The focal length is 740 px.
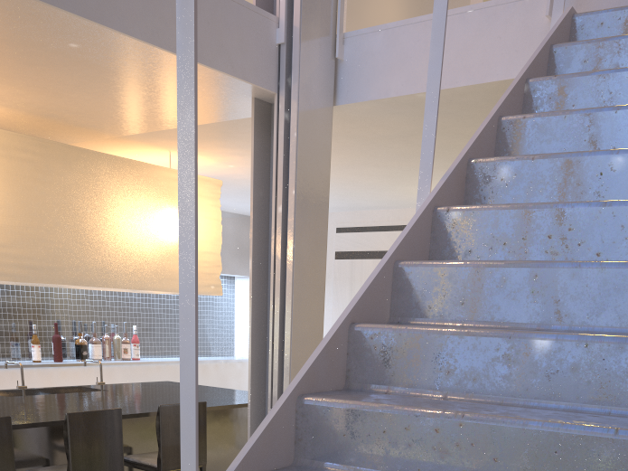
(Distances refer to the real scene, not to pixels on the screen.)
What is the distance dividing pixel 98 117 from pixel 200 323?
2.20 metres

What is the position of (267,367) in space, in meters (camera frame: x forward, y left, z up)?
(2.30, 0.14, -0.36)

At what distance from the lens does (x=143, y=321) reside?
4325 millimetres

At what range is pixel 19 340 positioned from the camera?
12.2ft

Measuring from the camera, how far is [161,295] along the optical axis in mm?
4447

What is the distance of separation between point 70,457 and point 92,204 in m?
0.99

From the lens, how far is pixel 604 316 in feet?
3.26

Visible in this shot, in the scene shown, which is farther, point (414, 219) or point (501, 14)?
point (501, 14)

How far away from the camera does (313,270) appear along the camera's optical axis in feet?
7.38

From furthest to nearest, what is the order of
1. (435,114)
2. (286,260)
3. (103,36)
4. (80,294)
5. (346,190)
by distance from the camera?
1. (80,294)
2. (346,190)
3. (286,260)
4. (103,36)
5. (435,114)

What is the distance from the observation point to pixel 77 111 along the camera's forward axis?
256 cm

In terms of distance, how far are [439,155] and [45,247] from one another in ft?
4.45

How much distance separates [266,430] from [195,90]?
1.12ft

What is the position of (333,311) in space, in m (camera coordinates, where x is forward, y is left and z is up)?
(4.46, -0.11, -0.40)

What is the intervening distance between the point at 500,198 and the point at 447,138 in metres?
1.35

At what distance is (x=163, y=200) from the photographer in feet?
9.80

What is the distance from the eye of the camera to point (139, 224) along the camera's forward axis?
2891 millimetres

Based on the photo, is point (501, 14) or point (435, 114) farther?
point (501, 14)

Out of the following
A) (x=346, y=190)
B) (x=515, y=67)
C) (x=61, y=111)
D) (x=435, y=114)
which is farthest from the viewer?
(x=346, y=190)

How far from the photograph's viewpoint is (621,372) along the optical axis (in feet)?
2.81

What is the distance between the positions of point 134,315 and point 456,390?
3534 millimetres

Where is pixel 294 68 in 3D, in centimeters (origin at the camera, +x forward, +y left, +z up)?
(223, 5, 38)

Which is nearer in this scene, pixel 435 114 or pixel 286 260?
pixel 435 114
